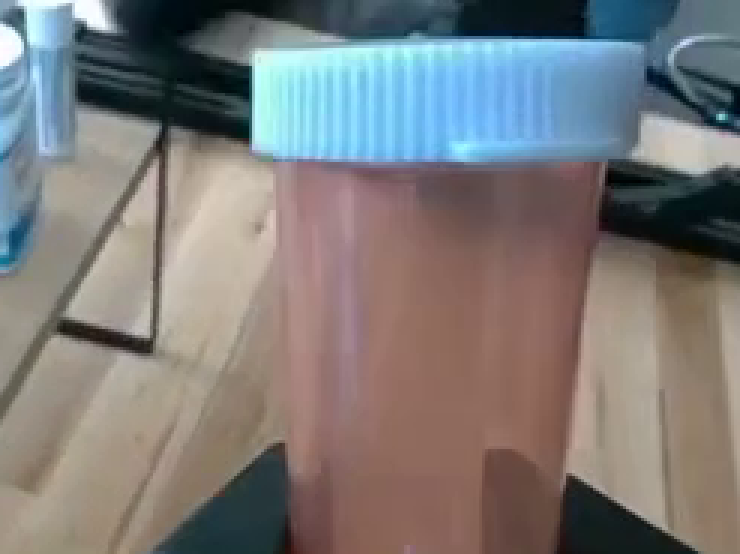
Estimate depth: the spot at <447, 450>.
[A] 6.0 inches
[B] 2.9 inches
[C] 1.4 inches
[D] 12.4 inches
B
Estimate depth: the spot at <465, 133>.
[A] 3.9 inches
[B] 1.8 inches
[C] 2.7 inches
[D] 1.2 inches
C
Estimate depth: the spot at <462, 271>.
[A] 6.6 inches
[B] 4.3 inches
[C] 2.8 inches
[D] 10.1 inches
C
